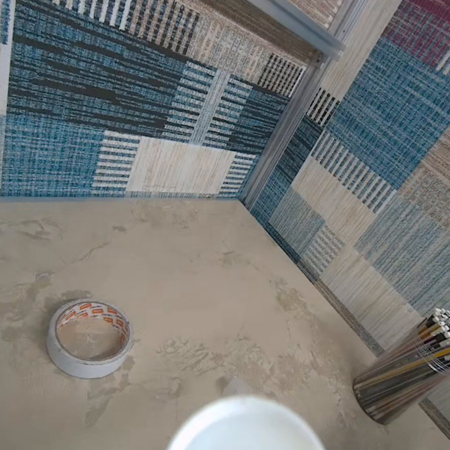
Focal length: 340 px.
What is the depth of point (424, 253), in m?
0.671
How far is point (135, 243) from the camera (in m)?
0.576
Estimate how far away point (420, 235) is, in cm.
67.1
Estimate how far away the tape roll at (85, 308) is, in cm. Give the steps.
Real size: about 9.3 cm
Edges: (84, 378), (95, 300)
Size in pixels = sqrt((95 - 84)^2 + (378 - 300)^2) = 79 px
Distance = focal length * real size / size in pixels = 340 * 9.3 / 79 = 40.0 cm
